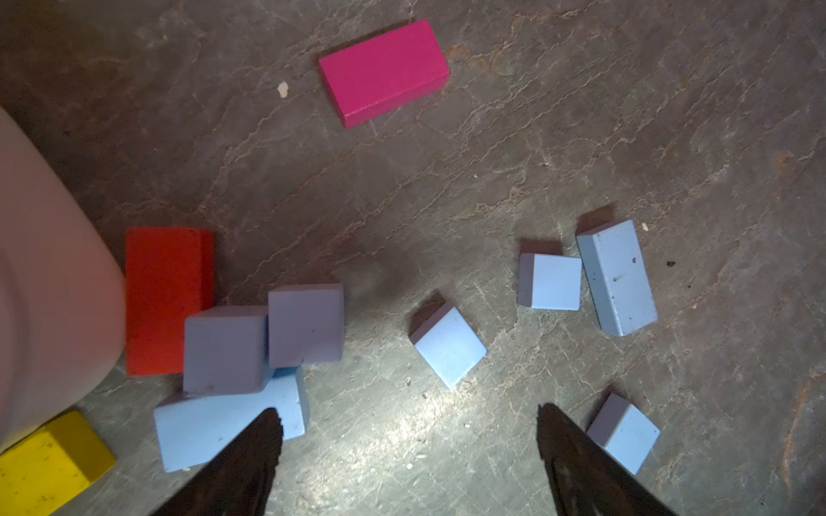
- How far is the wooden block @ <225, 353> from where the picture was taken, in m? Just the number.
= 0.118
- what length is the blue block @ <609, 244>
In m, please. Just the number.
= 0.062
